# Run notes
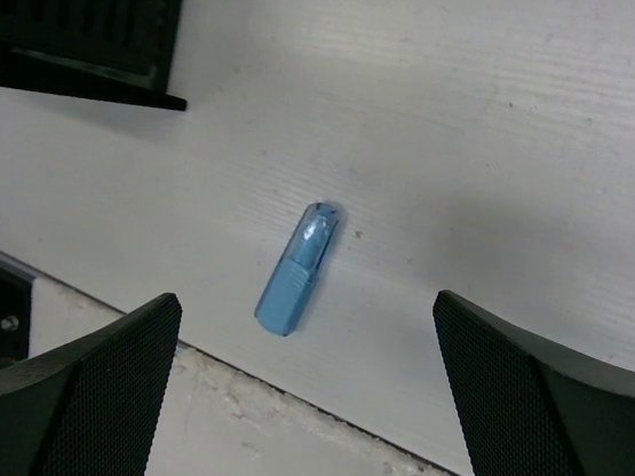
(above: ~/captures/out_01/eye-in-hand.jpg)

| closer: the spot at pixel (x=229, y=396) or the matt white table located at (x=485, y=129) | The matt white table located at (x=485, y=129). |
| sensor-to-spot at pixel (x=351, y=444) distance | 10.7in. |
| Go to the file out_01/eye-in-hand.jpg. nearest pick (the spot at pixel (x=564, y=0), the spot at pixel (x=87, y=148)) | The spot at pixel (x=564, y=0). |
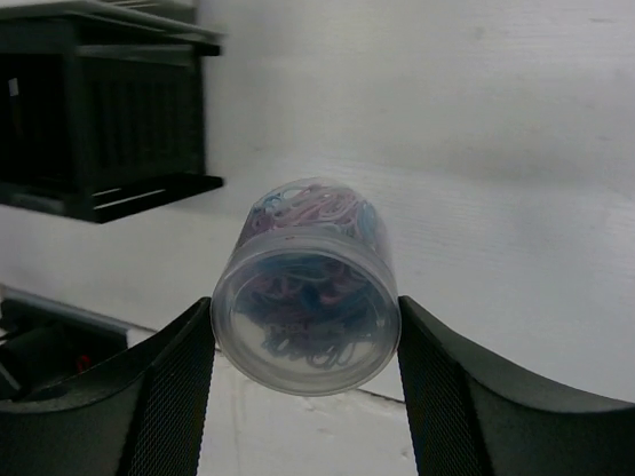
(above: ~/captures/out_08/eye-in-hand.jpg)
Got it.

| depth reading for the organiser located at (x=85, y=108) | 9.3in. |
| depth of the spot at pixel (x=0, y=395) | 15.7in. |
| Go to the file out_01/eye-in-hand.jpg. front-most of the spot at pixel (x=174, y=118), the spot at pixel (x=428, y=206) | The spot at pixel (x=428, y=206). |
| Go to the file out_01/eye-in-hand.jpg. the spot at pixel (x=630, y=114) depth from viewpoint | 7.8in. |
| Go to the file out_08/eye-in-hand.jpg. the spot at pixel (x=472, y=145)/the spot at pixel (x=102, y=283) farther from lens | The spot at pixel (x=102, y=283). |
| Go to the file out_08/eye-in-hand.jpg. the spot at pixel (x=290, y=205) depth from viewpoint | 6.1in. |
